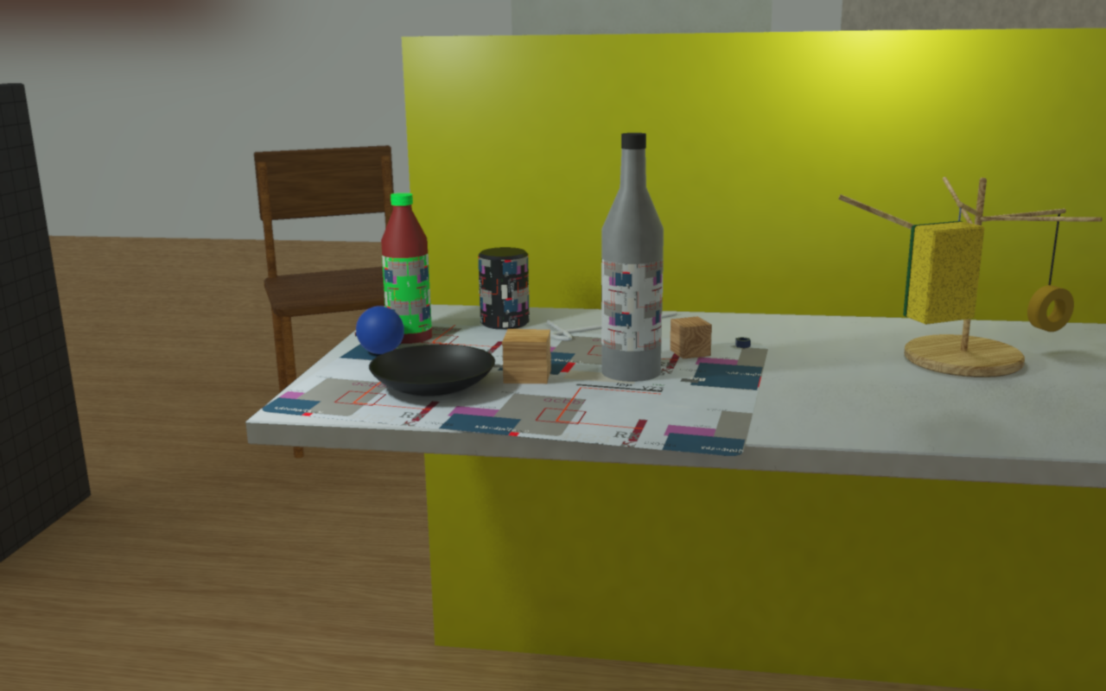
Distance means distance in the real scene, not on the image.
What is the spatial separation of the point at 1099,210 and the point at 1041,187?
9.9cm

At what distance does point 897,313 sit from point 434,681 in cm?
109.8

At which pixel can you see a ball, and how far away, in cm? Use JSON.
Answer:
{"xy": [379, 330], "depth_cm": 135.0}

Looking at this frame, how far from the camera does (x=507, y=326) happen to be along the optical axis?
1.49 m

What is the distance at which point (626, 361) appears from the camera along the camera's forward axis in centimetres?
125.8

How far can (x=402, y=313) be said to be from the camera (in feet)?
4.65

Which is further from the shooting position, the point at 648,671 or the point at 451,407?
the point at 648,671

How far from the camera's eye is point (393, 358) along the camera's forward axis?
1293 millimetres

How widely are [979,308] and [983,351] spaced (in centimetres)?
40.9

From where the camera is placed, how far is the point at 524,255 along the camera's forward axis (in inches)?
58.19

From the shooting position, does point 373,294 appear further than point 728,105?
Yes

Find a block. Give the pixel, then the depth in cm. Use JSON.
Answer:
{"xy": [690, 337], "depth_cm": 134.3}

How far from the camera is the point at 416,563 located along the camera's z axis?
7.809 feet

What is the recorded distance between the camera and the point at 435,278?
1827mm

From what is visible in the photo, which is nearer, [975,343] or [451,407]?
[451,407]

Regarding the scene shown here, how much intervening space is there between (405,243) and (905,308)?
655 mm

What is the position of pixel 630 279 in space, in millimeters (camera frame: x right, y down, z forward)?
(94, -80, 1227)

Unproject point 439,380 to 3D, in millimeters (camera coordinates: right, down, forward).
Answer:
(-142, 44, 1267)

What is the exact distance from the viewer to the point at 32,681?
196.5cm
